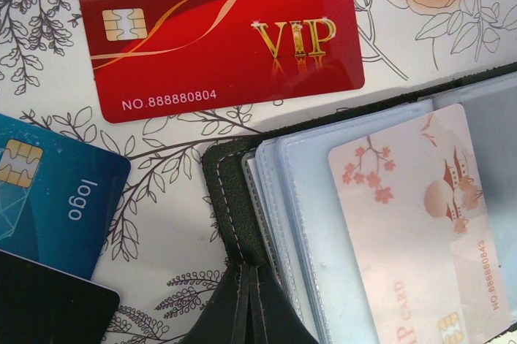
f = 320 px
After mirroring the image horizontally, which of the two has the larger x coordinate, the blue card at pixel (x=28, y=185) or the red VIP card at pixel (x=194, y=52)?
Answer: The blue card.
If you covered the left half of this photo with your hand, would most of the blue card at pixel (x=28, y=185) still be visible?
Answer: No.
To line the red VIP card at pixel (x=194, y=52) up horizontally with the pale blossom card at pixel (x=405, y=170) in the image, which way should it slide, right or left?
Answer: Right.
Which is nearer to bumping into the top border of the picture: the red VIP card at pixel (x=194, y=52) or the blue card at pixel (x=28, y=185)?
Answer: The red VIP card.
